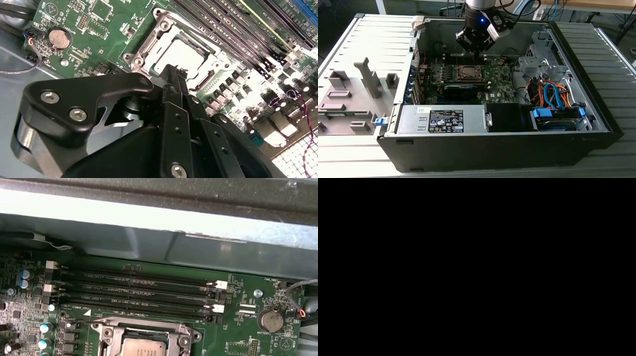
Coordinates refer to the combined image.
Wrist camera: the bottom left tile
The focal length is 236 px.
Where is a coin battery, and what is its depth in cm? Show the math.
Location: (271, 321)
Edges: (258, 318), (284, 322)
Size in the image = √((284 - 258)² + (322 - 318)²) = 26 px
Real size ≈ 2.3 cm
Distance = focal length × real size / size in the image = 236 × 2.3 / 26 = 20.9 cm
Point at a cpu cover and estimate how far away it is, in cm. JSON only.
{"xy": [111, 349], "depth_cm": 21.1}
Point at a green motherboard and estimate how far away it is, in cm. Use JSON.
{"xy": [241, 347], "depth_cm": 21.9}
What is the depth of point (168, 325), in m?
0.217
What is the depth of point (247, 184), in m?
0.067
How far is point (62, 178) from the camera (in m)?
0.067
